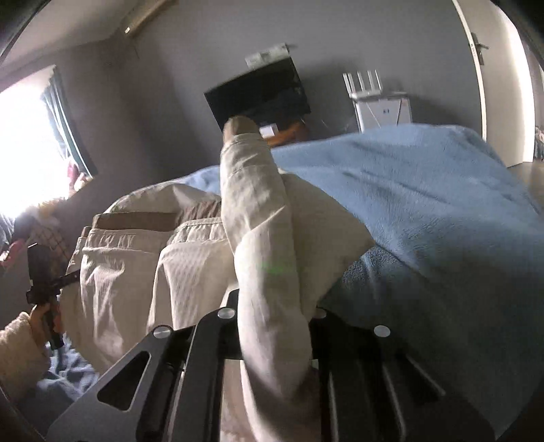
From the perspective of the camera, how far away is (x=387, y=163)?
0.376m

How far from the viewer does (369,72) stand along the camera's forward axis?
1.050 m

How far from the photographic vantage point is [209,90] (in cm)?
136.9

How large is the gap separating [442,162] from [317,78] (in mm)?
1260

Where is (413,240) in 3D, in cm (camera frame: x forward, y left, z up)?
(22.4, -18.2, -2.5)

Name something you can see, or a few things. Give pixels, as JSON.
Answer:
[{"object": "sleeve", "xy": [255, 204]}]

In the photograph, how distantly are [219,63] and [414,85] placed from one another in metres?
1.497

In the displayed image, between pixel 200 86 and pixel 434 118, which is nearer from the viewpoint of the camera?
pixel 434 118

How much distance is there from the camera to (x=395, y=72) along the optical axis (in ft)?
3.205

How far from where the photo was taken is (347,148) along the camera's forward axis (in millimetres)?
456

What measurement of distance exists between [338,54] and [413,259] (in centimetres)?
149.7

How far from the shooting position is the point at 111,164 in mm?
1570

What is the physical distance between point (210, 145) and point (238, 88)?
0.583 metres

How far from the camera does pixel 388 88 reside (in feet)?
3.499

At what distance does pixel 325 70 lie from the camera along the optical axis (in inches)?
45.37

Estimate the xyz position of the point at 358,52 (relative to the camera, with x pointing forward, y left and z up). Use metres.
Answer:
(0.998, -0.599, 1.161)

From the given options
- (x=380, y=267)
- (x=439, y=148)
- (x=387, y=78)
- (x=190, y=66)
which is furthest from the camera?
(x=190, y=66)

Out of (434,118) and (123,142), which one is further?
(123,142)
